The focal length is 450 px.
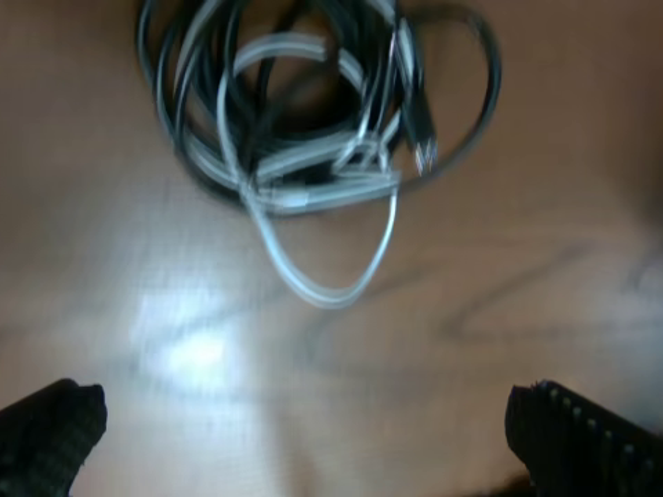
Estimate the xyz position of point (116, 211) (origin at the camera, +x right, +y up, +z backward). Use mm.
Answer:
(-101, 17, -204)

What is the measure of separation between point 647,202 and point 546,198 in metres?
0.08

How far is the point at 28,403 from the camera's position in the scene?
0.252 feet

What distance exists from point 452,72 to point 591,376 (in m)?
0.25

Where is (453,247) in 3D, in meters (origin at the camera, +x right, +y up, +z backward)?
(0.071, 0.000, -0.267)

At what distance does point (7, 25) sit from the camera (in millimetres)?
169

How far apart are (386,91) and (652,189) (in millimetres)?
207

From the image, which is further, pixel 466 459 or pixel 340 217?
pixel 466 459

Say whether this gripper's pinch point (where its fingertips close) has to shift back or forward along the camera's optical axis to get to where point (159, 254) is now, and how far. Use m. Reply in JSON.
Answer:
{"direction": "forward", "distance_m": 0.122}

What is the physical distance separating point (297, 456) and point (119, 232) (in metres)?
0.18

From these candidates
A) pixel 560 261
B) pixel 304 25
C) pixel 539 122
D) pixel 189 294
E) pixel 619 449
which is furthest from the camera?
pixel 560 261

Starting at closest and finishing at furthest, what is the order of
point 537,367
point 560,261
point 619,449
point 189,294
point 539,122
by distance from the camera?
point 619,449
point 189,294
point 539,122
point 560,261
point 537,367

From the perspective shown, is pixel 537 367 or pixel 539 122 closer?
pixel 539 122

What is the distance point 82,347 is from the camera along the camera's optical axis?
0.725 feet

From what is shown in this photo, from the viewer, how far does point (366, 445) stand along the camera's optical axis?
300 millimetres

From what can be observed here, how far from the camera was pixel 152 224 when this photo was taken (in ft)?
0.69

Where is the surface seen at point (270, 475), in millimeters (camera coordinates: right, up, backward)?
(-40, -146, -286)

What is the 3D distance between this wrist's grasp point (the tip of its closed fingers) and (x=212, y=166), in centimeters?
14.6

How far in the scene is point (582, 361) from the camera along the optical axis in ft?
1.09

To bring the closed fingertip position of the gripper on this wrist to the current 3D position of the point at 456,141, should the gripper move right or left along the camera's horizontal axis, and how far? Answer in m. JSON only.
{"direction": "right", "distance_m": 0.073}

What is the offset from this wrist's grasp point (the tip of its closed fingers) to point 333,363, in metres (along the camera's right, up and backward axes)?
(0.007, -0.035, -0.174)

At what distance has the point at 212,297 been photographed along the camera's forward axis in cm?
23.3

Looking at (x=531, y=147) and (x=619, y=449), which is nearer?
(x=619, y=449)

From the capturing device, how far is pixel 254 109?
20.0 centimetres

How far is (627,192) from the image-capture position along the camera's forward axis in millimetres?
291

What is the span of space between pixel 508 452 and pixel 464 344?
11.5cm

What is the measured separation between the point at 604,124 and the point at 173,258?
25.5cm
